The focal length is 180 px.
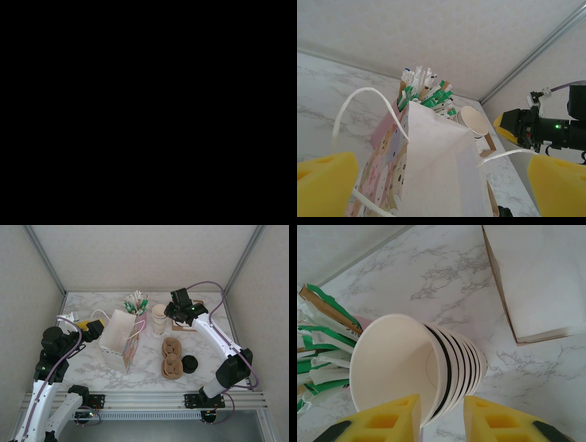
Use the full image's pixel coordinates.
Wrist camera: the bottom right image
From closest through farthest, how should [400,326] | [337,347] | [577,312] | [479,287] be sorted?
1. [400,326]
2. [337,347]
3. [577,312]
4. [479,287]

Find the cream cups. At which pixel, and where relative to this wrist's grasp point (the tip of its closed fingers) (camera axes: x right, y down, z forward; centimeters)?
(409, 360), offset (-3.5, -0.7, 10.3)

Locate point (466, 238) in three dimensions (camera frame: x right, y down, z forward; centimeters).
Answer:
(4.8, -19.0, 35.0)

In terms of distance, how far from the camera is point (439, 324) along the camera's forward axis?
0.352 m

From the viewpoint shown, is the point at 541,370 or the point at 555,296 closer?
the point at 555,296

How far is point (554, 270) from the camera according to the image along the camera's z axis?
23.7 centimetres

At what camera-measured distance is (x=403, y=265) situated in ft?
1.345

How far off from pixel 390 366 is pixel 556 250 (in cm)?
25.8

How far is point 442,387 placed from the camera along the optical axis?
0.386 ft

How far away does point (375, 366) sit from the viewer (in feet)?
0.542

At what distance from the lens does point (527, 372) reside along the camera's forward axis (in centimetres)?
27.8

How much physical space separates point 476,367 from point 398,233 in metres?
0.396

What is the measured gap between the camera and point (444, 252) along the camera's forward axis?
367mm

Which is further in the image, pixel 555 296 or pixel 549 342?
pixel 549 342

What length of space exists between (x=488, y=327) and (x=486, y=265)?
0.381 ft

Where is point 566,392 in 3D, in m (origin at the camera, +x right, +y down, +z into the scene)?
(0.180, 0.082, 0.254)

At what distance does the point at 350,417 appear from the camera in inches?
2.64

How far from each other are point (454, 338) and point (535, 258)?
0.185 metres
